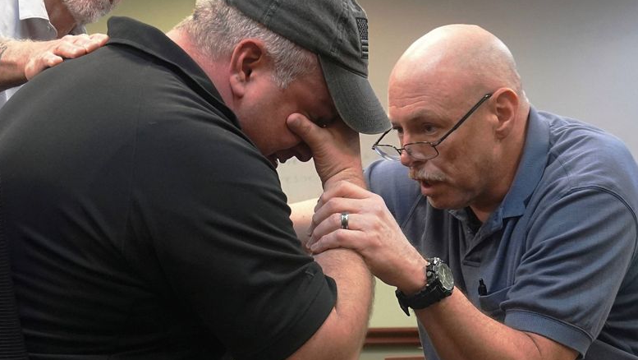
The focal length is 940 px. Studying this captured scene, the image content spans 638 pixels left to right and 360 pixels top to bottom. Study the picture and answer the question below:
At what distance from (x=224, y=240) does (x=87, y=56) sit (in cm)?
36

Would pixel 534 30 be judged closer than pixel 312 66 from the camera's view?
No

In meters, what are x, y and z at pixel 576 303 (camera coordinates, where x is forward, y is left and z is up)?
(1.58, -0.43, -0.20)

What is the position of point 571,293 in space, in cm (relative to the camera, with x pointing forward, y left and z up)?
(159, -42, -19)

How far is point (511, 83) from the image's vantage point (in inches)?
73.9

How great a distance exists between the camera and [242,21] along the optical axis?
137 centimetres

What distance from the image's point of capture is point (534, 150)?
1.81 m

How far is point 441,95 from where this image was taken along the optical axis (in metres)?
1.84

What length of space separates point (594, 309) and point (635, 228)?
0.18 metres

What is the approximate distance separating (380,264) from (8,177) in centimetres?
56

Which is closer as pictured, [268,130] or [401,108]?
[268,130]

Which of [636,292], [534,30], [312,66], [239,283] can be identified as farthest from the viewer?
[534,30]

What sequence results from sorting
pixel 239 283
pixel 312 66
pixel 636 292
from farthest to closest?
1. pixel 636 292
2. pixel 312 66
3. pixel 239 283

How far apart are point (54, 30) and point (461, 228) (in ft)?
3.60

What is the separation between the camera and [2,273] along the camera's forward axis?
107 cm

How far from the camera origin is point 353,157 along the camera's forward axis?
1.49m

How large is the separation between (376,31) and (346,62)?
124 inches

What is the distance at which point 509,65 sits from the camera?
74.7 inches

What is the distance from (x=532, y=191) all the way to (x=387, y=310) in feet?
8.74

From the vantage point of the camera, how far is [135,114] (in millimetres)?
1153

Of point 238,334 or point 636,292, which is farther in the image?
point 636,292

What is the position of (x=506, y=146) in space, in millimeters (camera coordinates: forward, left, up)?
(1843, -362, 65)

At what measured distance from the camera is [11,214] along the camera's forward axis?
114cm
